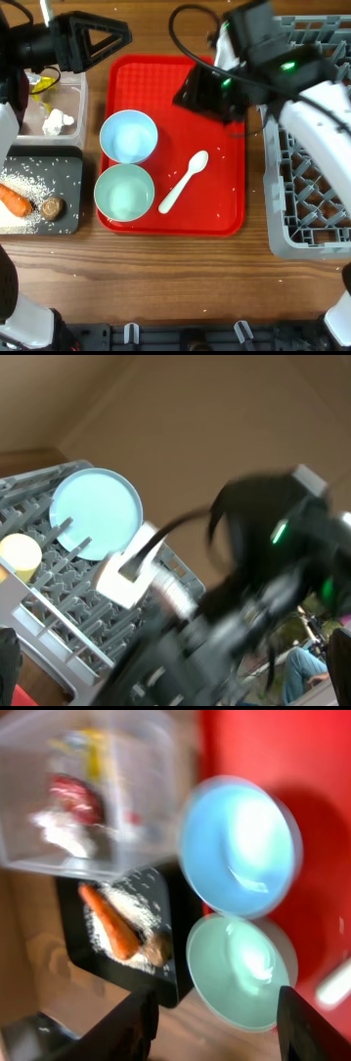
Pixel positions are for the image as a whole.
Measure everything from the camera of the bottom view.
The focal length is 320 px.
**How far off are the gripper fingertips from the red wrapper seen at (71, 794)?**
about 44.7 cm

